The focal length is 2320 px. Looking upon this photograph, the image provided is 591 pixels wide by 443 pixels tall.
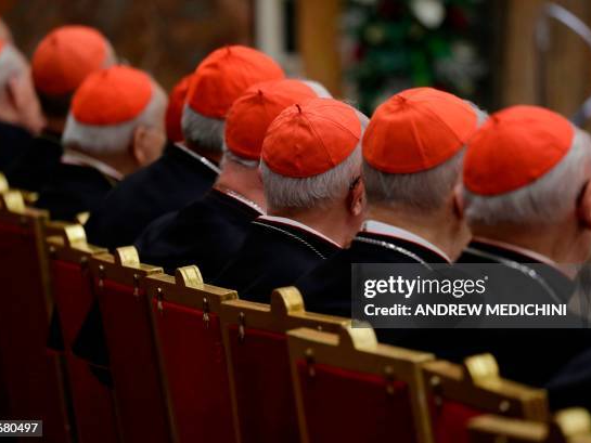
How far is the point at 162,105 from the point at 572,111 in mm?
8589

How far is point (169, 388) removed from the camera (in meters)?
6.24

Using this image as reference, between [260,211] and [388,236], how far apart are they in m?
1.60

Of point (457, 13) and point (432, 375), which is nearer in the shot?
point (432, 375)

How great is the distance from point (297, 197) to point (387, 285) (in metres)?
0.88

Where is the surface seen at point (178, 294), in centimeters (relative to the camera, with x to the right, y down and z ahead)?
(-30, 19, 592)

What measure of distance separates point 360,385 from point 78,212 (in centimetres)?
490

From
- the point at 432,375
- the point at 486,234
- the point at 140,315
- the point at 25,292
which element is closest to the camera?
the point at 432,375

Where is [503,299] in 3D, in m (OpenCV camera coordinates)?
(0.43, 0.16, 4.79)

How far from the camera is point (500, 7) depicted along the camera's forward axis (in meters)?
18.5

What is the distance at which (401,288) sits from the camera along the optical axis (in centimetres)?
527

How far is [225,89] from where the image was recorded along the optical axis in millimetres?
7976

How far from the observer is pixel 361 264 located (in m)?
5.38

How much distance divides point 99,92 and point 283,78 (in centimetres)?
133

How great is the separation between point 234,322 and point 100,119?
393 cm

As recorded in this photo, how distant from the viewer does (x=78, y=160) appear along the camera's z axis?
944 centimetres

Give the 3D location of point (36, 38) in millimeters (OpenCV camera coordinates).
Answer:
(-2014, -1424, 18044)

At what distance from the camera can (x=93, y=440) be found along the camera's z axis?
24.7 ft

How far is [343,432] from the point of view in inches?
181

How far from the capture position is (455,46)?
17299mm

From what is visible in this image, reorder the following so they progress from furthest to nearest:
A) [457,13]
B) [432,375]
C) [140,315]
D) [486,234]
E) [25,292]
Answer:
1. [457,13]
2. [25,292]
3. [140,315]
4. [486,234]
5. [432,375]

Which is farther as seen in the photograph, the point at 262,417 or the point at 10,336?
the point at 10,336

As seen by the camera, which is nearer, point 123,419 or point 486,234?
point 486,234
